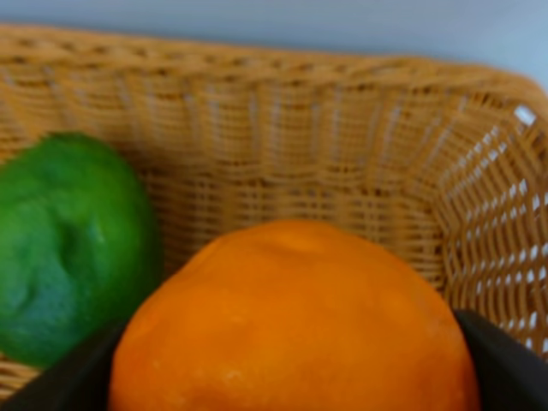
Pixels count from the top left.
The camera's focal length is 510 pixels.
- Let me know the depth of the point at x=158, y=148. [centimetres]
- approximately 23.2 cm
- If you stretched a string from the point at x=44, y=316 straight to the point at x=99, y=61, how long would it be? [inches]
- approximately 3.8 in
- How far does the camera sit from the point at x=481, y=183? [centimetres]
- approximately 22.3 cm
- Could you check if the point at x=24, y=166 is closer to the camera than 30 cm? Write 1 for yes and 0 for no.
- 1
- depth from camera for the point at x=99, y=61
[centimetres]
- approximately 19.6 cm
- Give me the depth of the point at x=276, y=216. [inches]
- approximately 9.4 in
